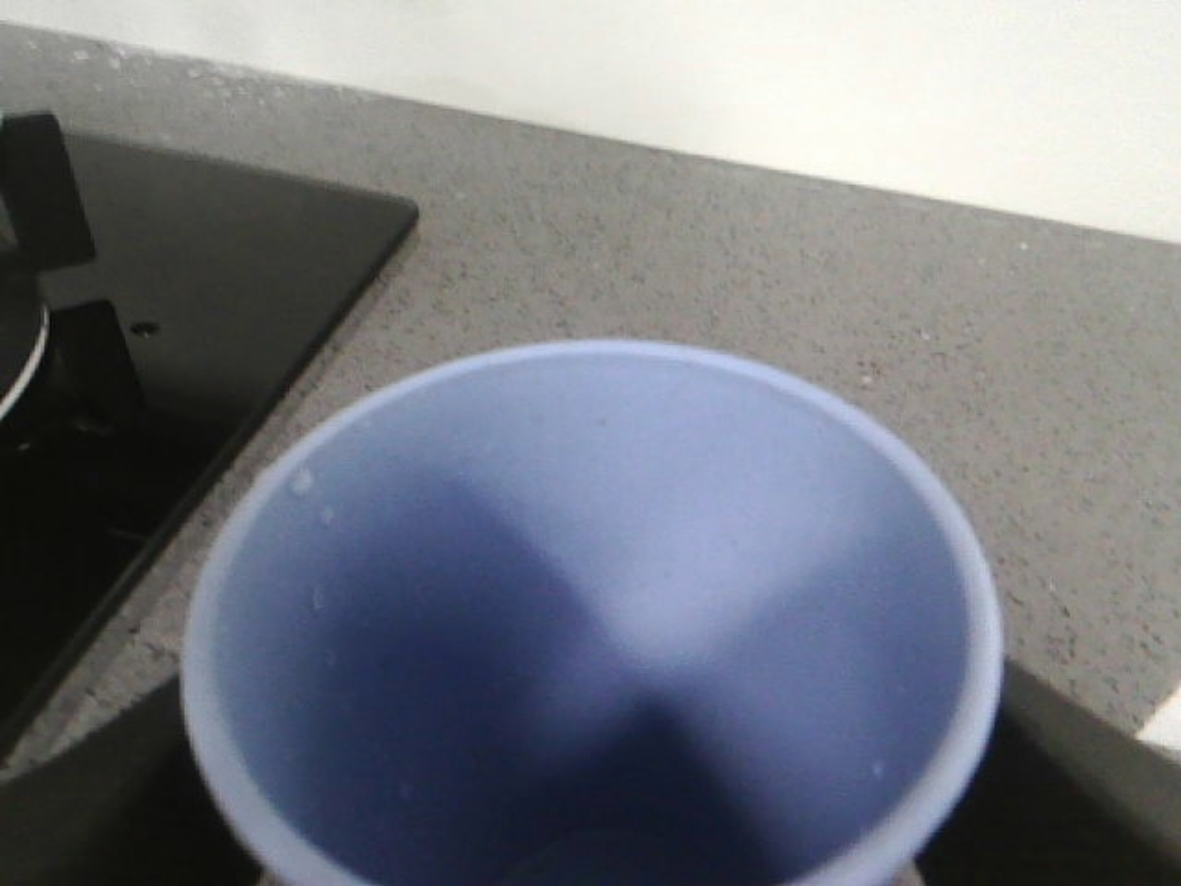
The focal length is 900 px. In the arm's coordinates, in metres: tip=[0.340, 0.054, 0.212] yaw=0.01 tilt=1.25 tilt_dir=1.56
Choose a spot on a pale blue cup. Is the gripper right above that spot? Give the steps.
Pale blue cup: at (591, 610)
Going straight down, the gripper lands at: (586, 843)
Gap right in the picture ≈ -0.002 m
Gap up in the picture ≈ 0.013 m
Picture right, in the arm's axes = (cos(yaw), sin(yaw)) = (cos(0.01), sin(0.01)) = (1.000, 0.010)
Picture up, in the arm's axes = (-sin(yaw), cos(yaw)) = (-0.010, 1.000)
Move = gap right × picture right + gap up × picture up = -0.002 × (1.000, 0.010) + 0.013 × (-0.010, 1.000) = (-0.002, 0.013) m
New position = tip + move = (0.340, 0.054) + (-0.002, 0.013) = (0.338, 0.067) m
Length of the move = √((-0.002)² + 0.013²) = 0.013 m
Lined up (within 0.02 m)? 0.013 < 0.02, so yes
